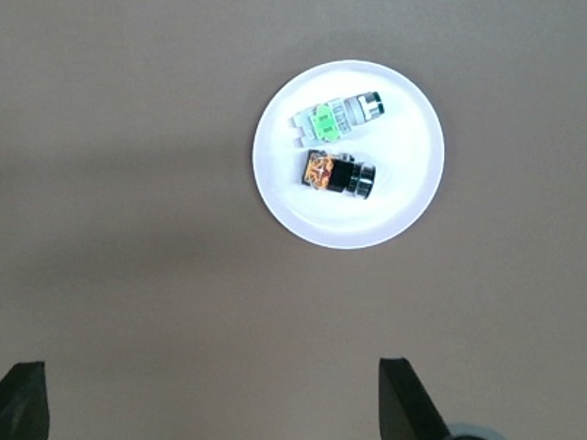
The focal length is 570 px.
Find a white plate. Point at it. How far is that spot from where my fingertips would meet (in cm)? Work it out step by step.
Where the fingertips would meet: at (212, 370), depth ≈ 16.4 cm
White plate: at (402, 142), depth ≈ 55.8 cm
Ahead = object depth - fingertip depth = 55.8 - 16.4 = 39.4 cm
Right of the fingertips ≈ 16.2 cm
Down from the fingertips ≈ -8.3 cm
Distance = √(ahead² + right² + down²) = √(39.4² + 16.2² + (-8.3)²) = 43.4 cm
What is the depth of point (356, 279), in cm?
58.3
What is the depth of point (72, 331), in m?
0.60
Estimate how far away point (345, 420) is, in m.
0.61
